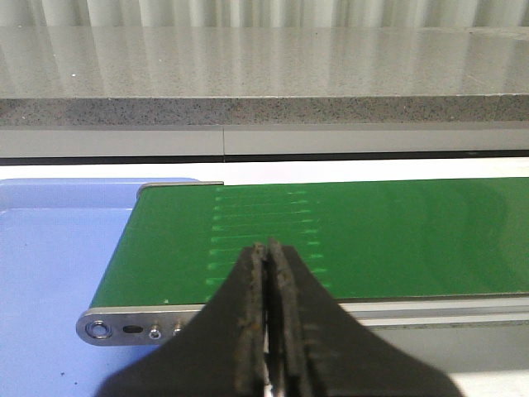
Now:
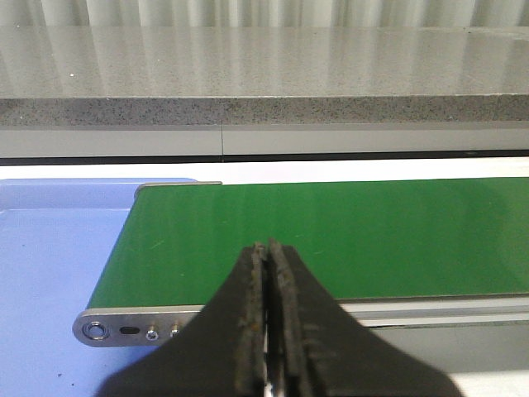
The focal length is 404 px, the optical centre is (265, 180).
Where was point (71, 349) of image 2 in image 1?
[73, 348]
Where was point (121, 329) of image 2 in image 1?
[124, 328]
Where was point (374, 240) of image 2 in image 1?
[376, 240]
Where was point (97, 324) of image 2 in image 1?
[101, 323]
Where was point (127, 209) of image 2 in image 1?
[129, 209]
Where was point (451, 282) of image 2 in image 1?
[453, 282]
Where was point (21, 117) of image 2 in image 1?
[23, 116]
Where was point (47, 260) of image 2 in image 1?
[49, 259]
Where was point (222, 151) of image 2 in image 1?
[224, 151]
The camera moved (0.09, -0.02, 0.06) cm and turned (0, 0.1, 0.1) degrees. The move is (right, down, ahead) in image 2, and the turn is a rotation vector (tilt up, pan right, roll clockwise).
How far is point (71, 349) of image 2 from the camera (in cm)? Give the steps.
Same point in image 1: (73, 348)
Lens distortion: small
With the camera's turn undone = (73, 348) rotated by (0, -0.1, -0.1) degrees = (72, 348)
Disparity in x = 72 - 71 = 1 px, too small to triangulate
Estimated depth ≈ 29.4 cm
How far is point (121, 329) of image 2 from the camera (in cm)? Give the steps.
Same point in image 1: (124, 328)
Lens distortion: small
With the camera's turn undone = (124, 328) rotated by (0, -0.1, -0.1) degrees = (123, 328)
Disparity in x = 123 - 121 = 2 px, too small to triangulate
Estimated depth ≈ 24.3 cm
